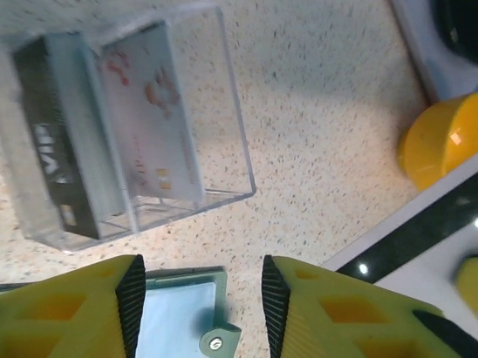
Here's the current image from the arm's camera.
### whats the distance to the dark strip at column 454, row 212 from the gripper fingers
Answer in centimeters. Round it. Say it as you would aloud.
Nine centimetres.

